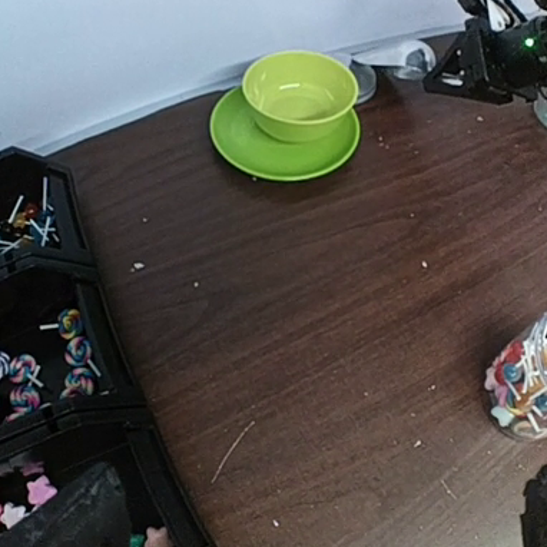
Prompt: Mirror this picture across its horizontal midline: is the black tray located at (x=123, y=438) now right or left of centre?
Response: left

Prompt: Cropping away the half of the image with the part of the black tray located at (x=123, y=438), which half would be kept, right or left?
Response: right

